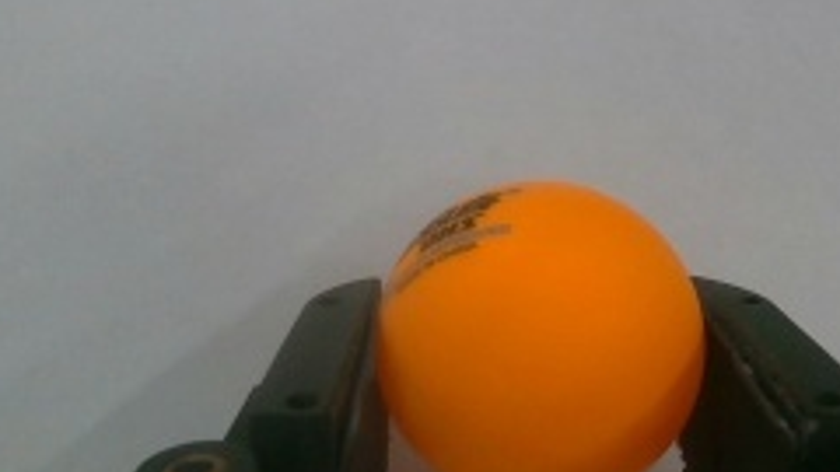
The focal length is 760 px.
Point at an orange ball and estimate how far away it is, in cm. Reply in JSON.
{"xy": [544, 323], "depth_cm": 6.9}
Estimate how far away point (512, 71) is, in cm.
15.9
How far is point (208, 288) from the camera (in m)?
0.12
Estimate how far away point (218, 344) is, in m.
0.12
